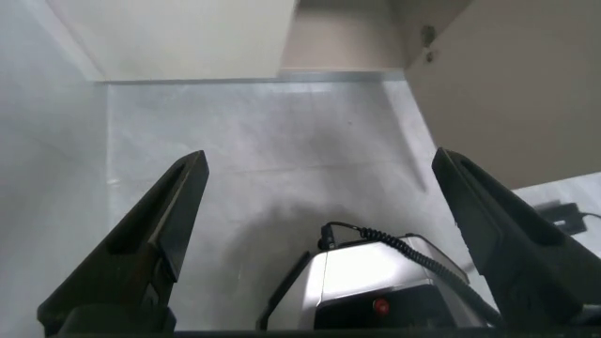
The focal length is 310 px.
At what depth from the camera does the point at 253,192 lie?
77.8 cm

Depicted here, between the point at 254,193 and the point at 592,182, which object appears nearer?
the point at 254,193

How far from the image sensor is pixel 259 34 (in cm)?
59.7

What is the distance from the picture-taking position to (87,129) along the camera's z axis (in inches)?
24.46

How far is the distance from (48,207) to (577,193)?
4.635 feet

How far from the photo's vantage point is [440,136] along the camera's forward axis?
0.776 metres

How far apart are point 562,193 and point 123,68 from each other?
1.294 meters

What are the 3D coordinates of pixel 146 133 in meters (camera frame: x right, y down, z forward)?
(-0.372, -0.094, 0.750)

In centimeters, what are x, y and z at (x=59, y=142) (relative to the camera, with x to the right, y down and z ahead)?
(-40.9, -5.1, 52.2)

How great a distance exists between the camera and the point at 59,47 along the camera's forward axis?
1.742 feet

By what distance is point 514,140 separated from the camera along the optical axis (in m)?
0.602

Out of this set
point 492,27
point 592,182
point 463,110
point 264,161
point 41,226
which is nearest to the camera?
point 41,226

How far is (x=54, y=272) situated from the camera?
1.569 ft

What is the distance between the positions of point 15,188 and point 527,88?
0.830 metres

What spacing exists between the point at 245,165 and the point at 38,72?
17.25 inches

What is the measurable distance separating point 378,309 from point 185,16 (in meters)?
0.603

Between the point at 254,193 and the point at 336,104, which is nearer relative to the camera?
the point at 254,193

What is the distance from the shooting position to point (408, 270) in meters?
0.563

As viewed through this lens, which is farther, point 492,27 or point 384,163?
point 384,163

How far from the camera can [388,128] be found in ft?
3.022

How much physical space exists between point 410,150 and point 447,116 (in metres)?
0.190

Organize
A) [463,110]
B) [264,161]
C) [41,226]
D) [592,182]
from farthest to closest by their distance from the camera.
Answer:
[592,182]
[264,161]
[463,110]
[41,226]

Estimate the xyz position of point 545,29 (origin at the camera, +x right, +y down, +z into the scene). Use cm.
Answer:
(41.3, -23.9, 51.1)
